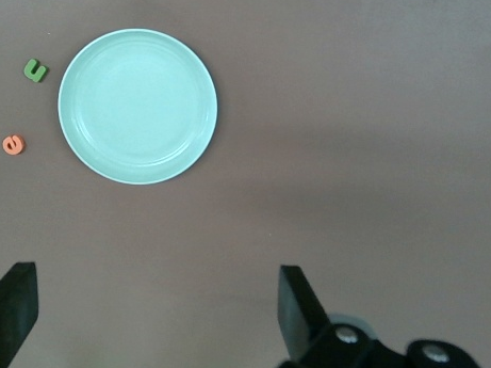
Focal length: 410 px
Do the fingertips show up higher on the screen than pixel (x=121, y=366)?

Yes.

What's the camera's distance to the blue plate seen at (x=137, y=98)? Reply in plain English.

The depth is 53.4 cm.

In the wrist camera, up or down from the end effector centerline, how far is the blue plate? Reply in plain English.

4.9 cm up in the wrist view.

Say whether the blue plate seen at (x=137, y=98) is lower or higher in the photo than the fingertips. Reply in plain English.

In the photo, the blue plate seen at (x=137, y=98) appears higher than the fingertips.

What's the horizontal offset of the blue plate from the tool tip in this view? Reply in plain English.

My estimate is 5.2 cm left.

